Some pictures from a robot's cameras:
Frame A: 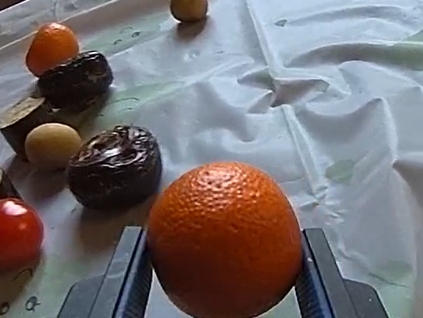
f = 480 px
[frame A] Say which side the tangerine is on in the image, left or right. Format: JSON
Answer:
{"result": "left"}
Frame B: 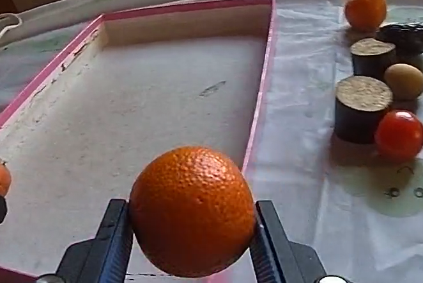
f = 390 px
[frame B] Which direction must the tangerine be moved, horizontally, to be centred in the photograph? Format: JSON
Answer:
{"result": "left"}
